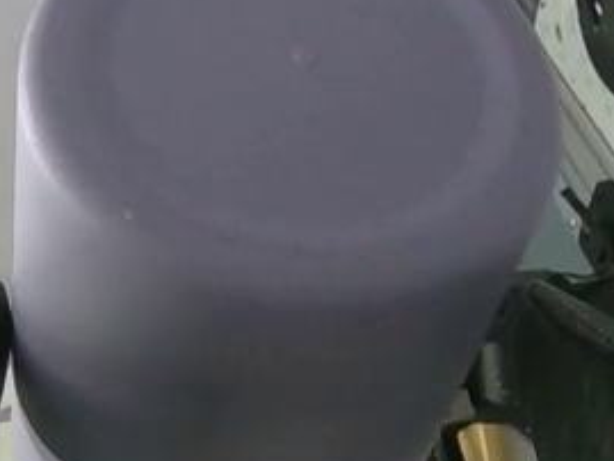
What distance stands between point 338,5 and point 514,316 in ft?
0.195

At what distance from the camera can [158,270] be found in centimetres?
8.8

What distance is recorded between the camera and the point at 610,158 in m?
0.644

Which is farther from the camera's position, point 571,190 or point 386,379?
point 571,190

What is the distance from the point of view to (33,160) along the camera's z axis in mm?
91

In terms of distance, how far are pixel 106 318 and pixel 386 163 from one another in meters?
0.034

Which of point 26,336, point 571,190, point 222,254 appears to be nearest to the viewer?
point 222,254

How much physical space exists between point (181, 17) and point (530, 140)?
41mm

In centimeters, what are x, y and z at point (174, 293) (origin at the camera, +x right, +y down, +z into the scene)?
(-1.3, 0.6, 8.9)

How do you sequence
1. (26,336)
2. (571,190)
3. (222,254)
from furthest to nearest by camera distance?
(571,190) > (26,336) > (222,254)

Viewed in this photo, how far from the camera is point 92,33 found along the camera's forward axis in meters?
0.096

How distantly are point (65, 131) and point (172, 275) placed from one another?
18 mm

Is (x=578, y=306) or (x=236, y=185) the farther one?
(x=578, y=306)

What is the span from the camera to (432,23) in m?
0.103

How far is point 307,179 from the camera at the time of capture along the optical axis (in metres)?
0.091

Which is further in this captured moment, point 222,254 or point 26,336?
point 26,336

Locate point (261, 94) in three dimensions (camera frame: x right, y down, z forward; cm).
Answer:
(-0.5, -1.5, 9.5)

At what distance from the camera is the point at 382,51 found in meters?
0.100

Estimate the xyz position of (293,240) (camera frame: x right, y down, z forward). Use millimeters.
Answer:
(-1, 1, 88)

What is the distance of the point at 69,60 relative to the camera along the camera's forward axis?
94mm

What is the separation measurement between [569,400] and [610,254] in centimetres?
55.3

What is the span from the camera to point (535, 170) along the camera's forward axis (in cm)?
9.7
